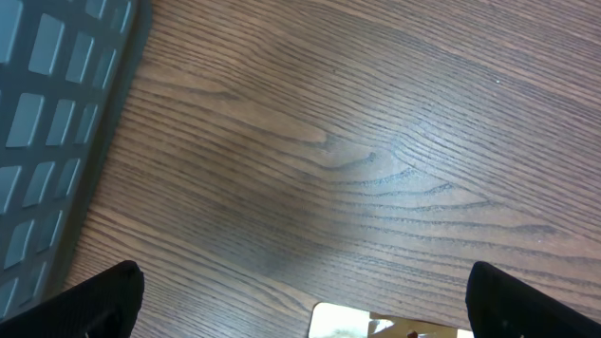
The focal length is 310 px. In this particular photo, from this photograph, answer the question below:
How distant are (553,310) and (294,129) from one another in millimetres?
191

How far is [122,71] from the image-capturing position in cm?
21.9

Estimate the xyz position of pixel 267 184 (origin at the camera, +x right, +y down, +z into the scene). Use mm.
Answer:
(-26, 12, 240)

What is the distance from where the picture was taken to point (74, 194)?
20.9 cm

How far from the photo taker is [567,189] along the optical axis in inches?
9.01

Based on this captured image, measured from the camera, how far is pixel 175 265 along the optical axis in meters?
0.248

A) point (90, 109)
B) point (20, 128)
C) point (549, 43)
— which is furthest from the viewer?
point (549, 43)

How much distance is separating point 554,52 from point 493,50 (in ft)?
0.146

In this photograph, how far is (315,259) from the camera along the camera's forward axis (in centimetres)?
24.2

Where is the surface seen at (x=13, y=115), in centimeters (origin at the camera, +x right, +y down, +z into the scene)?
(-13.0, -2.4, 13.9)

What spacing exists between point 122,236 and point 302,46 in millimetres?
208

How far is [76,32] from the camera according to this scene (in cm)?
15.7

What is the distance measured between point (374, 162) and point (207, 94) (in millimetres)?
139

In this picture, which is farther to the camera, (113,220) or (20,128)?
(113,220)

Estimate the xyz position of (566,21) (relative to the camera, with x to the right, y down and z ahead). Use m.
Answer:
(0.194, -0.108, 0.223)

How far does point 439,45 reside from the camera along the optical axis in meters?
0.228

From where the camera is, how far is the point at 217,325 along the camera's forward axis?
24.9 centimetres

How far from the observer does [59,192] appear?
7.53 inches

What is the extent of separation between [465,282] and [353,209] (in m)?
0.105

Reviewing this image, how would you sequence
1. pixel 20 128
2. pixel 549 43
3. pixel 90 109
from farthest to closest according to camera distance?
1. pixel 549 43
2. pixel 90 109
3. pixel 20 128

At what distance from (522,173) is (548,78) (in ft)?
0.237

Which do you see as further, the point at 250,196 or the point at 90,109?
the point at 250,196

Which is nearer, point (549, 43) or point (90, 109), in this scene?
point (90, 109)
